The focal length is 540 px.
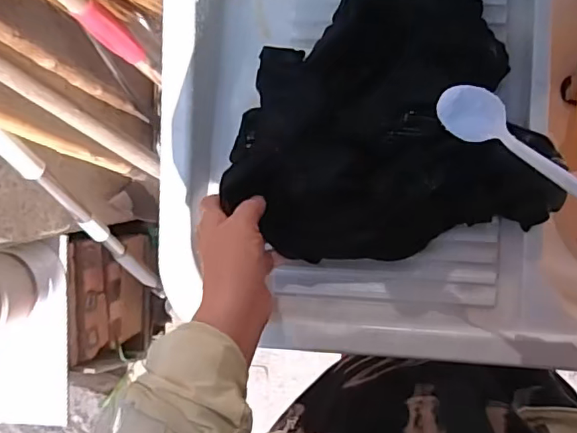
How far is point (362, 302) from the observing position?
503 mm

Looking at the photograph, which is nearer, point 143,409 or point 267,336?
point 143,409

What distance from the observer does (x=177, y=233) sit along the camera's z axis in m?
0.516

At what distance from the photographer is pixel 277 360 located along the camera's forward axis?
1393 millimetres

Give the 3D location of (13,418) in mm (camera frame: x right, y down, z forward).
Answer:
(-781, 580, 1691)

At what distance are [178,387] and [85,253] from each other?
33.72 inches

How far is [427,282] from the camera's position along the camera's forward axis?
49.0cm

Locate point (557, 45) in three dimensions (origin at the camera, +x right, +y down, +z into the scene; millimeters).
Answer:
(319, -202, 594)

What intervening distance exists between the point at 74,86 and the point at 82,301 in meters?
0.428

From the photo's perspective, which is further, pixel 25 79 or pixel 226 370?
pixel 25 79

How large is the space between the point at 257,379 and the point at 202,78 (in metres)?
1.034

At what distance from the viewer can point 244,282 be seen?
15.86 inches

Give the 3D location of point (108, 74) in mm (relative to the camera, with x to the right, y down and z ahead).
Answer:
(-352, -285, 1105)

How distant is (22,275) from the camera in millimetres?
988

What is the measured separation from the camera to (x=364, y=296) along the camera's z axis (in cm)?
50.4

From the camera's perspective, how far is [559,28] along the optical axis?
1.933ft

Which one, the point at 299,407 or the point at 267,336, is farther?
the point at 299,407

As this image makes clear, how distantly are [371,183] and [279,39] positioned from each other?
17.7cm

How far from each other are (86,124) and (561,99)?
1.979ft

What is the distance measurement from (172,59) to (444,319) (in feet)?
1.118

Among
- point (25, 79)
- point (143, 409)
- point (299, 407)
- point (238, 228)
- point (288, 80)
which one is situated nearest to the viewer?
point (143, 409)

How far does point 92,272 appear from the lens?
1.175 m

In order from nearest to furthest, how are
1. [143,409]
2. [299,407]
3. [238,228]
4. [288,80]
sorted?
1. [143,409]
2. [238,228]
3. [288,80]
4. [299,407]
